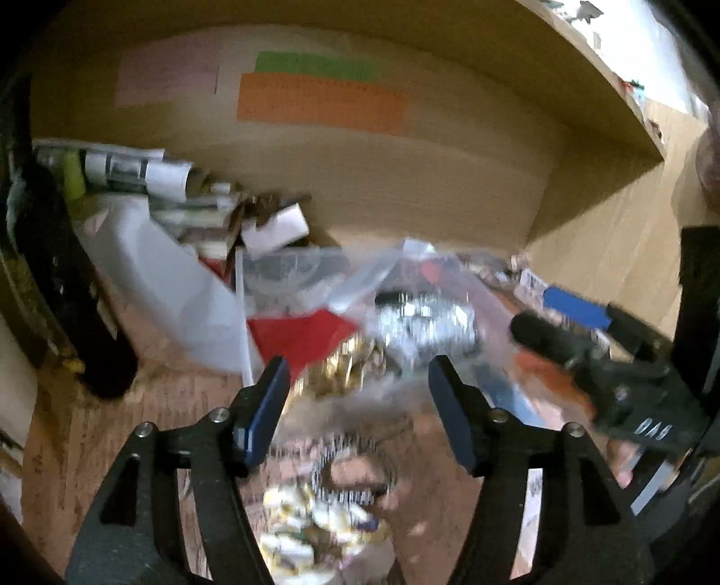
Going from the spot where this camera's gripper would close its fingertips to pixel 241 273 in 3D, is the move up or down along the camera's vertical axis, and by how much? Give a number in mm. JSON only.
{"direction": "up", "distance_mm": 50}

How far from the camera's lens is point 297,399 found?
0.142 metres

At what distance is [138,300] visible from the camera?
0.617ft

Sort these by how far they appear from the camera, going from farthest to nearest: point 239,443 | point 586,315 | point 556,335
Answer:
point 586,315 > point 556,335 > point 239,443

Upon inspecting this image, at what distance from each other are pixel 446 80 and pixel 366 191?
0.200 meters

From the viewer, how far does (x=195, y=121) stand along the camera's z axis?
0.244m

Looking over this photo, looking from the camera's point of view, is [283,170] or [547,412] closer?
[547,412]

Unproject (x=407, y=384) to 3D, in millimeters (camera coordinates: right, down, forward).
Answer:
(32, 62, 175)

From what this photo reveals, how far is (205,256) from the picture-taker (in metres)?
0.248

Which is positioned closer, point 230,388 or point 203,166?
point 230,388

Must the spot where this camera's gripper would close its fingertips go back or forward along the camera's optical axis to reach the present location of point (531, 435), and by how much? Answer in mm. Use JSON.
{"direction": "back", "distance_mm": 67}

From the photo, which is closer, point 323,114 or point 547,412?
point 547,412

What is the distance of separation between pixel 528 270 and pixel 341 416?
0.482m

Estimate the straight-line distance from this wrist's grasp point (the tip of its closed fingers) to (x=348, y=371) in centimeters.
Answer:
2.6

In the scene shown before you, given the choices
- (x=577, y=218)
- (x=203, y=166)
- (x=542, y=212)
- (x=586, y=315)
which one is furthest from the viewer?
(x=542, y=212)

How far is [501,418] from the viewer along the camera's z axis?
0.236 feet

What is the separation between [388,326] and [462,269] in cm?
14.8

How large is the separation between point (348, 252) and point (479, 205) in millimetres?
269

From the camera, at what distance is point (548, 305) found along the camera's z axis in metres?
0.177

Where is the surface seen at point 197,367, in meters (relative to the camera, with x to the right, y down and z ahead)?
(-0.136, 0.064, 0.197)

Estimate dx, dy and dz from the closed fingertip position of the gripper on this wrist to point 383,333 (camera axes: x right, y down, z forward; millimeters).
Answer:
(20, 0, 94)

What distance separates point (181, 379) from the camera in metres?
0.204

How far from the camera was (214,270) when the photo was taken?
0.850 ft

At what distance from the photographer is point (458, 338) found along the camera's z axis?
0.213m

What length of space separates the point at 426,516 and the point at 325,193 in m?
0.373

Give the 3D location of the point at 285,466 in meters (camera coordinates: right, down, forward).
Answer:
(-0.056, 0.132, 0.173)

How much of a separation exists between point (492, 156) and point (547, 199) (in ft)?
0.527
